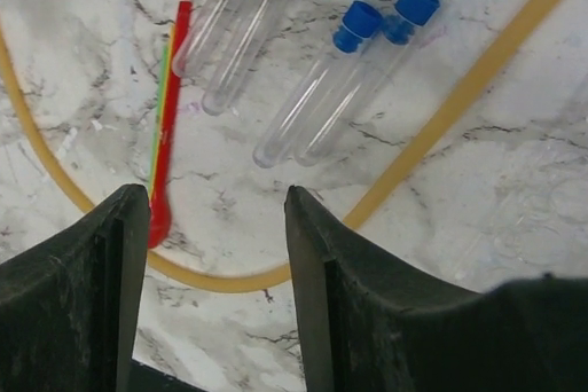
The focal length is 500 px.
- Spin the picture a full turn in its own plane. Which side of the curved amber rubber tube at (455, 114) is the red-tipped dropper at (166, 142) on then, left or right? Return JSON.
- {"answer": "left"}
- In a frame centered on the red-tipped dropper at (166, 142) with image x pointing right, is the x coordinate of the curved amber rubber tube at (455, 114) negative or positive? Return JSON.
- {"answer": "positive"}
